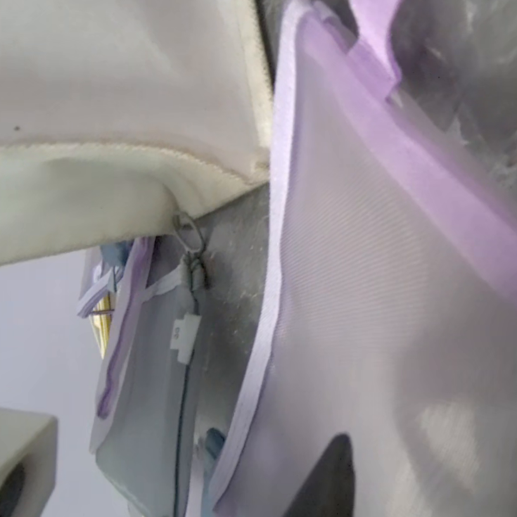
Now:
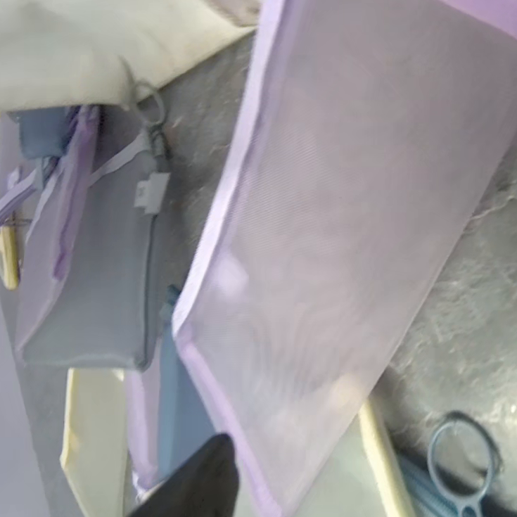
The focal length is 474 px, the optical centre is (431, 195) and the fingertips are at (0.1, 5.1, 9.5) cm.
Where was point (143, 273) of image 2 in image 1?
[175, 428]
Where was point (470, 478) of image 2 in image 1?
out of view
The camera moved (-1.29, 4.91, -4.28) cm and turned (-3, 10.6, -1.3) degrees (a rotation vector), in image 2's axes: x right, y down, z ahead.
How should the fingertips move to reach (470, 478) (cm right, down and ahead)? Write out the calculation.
In image 1: out of view, so can't triangulate
Estimated depth ≈ 16.1 cm
Right of the camera ≈ 1.3 cm
Down from the camera ≈ 9.0 cm
From the fingertips = (right, down, depth) - fingertips = (1.3, 9.0, 16.1) - (0.1, 5.1, 9.5) = (1.2, 3.9, 6.6) cm
Between the fingers? no
